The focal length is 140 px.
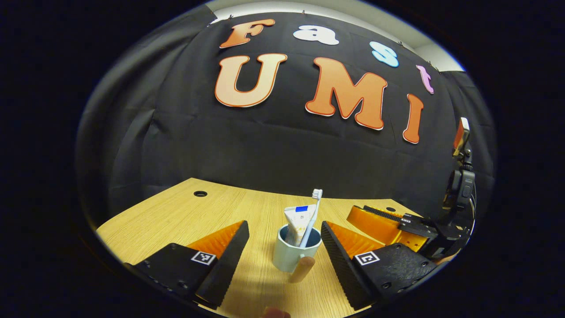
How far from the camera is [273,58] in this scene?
460 mm

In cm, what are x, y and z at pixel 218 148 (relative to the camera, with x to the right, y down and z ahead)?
(-27.9, -7.3, 57.2)

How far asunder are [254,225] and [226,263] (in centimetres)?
29.7

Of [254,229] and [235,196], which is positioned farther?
[235,196]

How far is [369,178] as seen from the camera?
58.2cm

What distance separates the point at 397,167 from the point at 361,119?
0.354 metres

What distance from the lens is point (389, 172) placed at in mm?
565

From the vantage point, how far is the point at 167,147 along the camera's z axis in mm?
568

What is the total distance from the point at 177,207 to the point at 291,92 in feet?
2.038

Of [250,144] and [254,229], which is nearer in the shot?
[254,229]

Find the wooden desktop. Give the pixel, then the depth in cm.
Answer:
[176, 216], 28.3 cm

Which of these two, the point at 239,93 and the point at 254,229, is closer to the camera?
the point at 254,229

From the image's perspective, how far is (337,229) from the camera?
11.8cm

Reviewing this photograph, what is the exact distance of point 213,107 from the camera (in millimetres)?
527

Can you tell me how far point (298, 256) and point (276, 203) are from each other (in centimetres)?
33.5

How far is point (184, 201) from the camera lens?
0.375m

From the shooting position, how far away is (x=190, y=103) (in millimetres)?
520

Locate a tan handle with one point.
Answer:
(302,269)

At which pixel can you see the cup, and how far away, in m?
(292, 254), 0.171 m

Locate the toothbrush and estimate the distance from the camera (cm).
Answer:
(310, 216), 18.1 cm

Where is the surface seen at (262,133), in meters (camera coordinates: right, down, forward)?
(-0.078, -0.135, 0.549)
